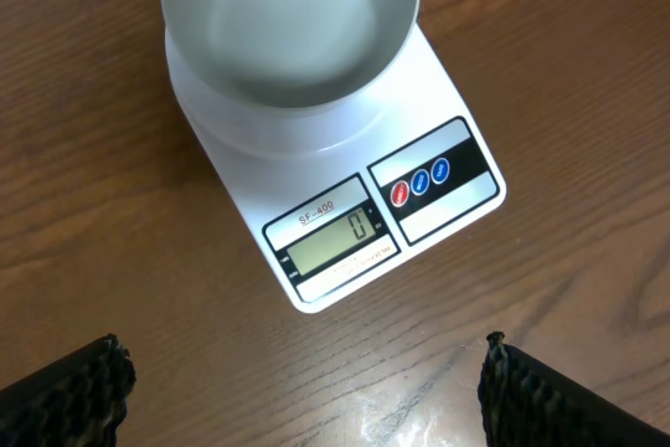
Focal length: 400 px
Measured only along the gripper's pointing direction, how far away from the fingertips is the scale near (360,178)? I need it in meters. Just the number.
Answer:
0.159
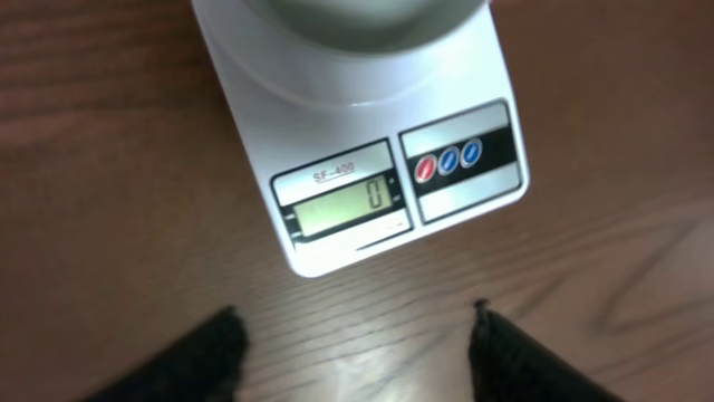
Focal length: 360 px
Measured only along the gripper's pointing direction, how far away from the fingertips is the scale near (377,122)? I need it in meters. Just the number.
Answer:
0.122
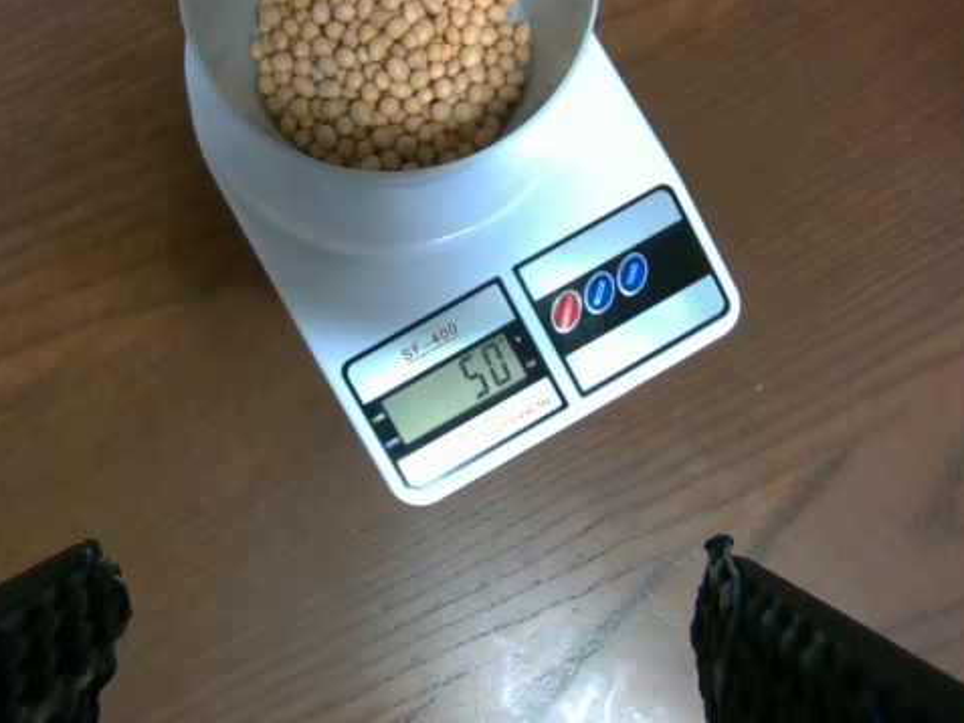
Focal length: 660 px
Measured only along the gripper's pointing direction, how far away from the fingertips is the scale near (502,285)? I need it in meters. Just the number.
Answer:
0.160
